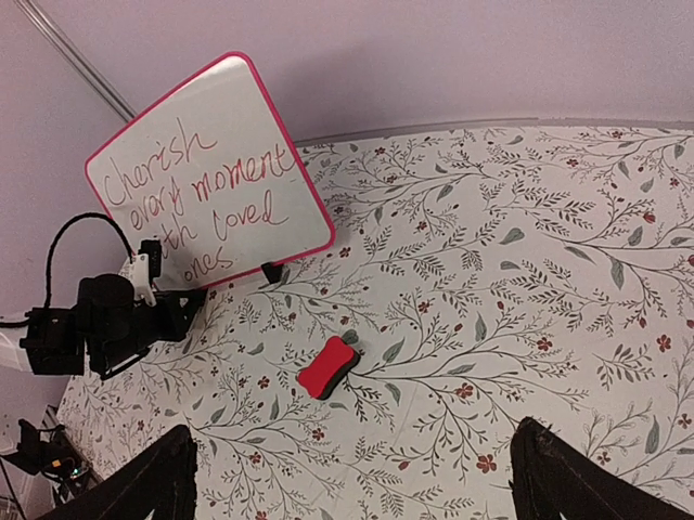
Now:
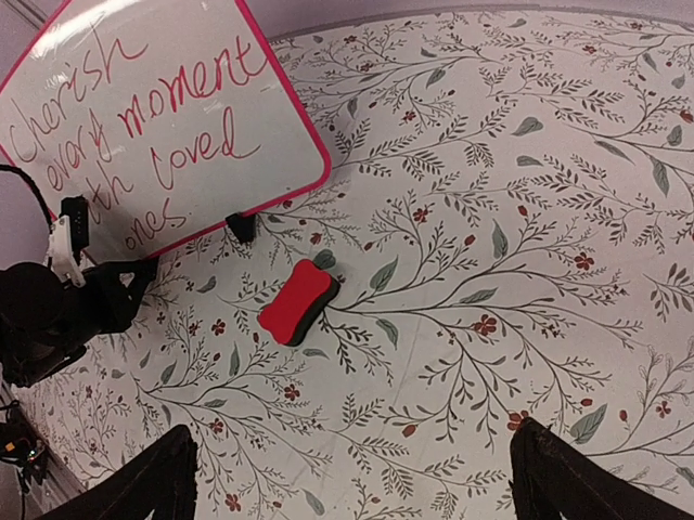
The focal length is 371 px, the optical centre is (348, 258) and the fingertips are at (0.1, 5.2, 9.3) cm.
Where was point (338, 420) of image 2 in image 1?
[351, 456]
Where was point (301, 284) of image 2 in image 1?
[331, 355]
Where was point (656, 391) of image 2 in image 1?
[598, 444]
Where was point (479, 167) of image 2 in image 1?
[471, 270]
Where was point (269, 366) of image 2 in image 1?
[302, 414]
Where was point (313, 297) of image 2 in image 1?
[339, 365]
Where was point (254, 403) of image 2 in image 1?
[288, 441]
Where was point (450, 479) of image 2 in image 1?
[431, 503]
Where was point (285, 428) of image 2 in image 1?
[311, 461]
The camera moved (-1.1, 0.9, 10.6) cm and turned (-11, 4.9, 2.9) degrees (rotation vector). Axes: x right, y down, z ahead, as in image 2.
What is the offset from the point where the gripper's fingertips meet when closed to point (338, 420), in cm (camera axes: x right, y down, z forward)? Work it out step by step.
In image 1: (351, 456)
Lens distortion: too large to triangulate
Depth ≈ 26.7 cm
Right of the camera ≈ -0.8 cm
Down from the camera ≈ 12.6 cm
Offset = (right, down, depth) − fingertips = (-0.8, 12.6, 26.7) − (0.1, 5.2, 9.3) = (-0.9, 7.4, 17.4) cm
Between the fingers? no
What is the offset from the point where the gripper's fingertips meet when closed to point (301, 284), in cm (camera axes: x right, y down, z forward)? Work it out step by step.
In image 1: (331, 355)
Lens distortion: small
Without the rotation = (331, 355) rotated by (11, -4.9, -2.9) degrees = (303, 284)
Disparity in x = 303 − 301 = 2 px, too small to triangulate
Depth ≈ 30.0 cm
Right of the camera = (x − centre x) × depth / focal length = (301 − 348) × 30.0 / 371 = -3.8 cm
Down from the camera = (y − centre y) × depth / focal length = (284 − 258) × 30.0 / 371 = 2.1 cm
Offset = (right, down, depth) − fingertips = (-3.8, 2.1, 30.0) − (0.1, 5.2, 9.3) = (-3.9, -3.1, 20.7) cm
Between the fingers? no
